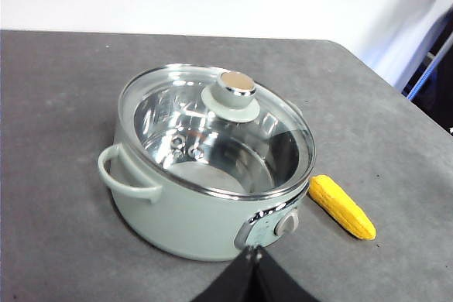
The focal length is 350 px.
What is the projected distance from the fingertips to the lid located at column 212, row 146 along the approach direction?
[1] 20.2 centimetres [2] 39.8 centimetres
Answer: [2] 39.8 centimetres
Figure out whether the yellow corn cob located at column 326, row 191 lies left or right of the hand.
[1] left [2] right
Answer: [2] right
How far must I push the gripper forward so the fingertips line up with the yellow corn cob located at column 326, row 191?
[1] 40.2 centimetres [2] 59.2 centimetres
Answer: [1] 40.2 centimetres
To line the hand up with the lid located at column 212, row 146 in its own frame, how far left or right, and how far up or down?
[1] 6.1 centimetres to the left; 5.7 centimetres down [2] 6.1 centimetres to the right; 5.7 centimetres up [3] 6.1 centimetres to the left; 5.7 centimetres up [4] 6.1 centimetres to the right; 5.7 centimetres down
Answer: [1] 6.1 centimetres to the left; 5.7 centimetres down
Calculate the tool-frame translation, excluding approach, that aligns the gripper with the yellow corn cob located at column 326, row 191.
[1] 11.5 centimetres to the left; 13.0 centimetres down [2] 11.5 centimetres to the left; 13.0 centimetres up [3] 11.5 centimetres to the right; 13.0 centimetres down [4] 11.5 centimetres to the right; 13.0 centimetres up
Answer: [3] 11.5 centimetres to the right; 13.0 centimetres down
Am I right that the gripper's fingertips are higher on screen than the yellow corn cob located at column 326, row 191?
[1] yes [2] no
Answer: [2] no
